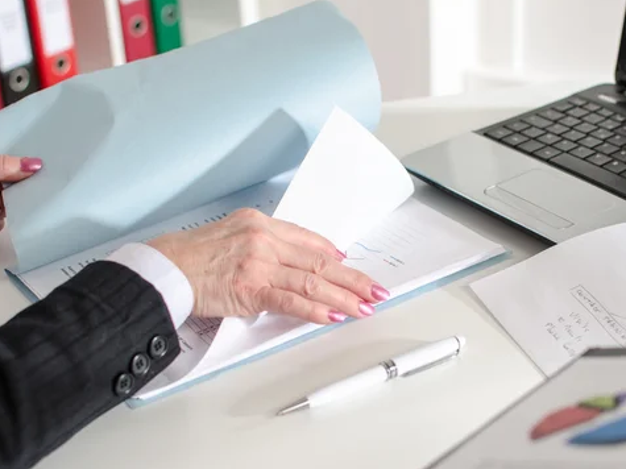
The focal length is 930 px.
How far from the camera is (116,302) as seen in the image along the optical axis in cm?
71

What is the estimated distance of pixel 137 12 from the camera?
5.60 ft

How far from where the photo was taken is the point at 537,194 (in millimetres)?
924

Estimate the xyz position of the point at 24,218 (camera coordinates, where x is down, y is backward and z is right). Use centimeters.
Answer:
(-2, -87, -27)

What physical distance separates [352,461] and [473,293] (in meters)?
0.24

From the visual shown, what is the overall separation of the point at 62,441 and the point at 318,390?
188mm

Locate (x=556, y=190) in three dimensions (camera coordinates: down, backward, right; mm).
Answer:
(-44, -926, 244)

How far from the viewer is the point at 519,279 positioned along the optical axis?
32.0 inches

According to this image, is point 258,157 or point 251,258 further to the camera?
point 258,157

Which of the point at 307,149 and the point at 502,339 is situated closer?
the point at 502,339

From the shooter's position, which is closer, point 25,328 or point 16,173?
point 25,328

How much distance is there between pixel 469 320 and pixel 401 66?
1293 millimetres

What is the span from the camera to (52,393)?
0.67m

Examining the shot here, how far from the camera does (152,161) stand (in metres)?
0.91

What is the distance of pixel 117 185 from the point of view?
0.89 meters

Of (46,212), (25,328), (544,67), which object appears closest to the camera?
(25,328)

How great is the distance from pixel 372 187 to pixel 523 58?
3.62ft

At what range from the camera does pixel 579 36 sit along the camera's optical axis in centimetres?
178

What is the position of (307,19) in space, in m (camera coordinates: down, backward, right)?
(-0.24, -1.03, -0.01)

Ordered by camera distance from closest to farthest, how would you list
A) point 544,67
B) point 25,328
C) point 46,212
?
point 25,328, point 46,212, point 544,67

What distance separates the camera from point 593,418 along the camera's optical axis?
0.40 meters

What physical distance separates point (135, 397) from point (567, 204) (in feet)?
1.50

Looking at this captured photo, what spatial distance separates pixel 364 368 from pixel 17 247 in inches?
13.8
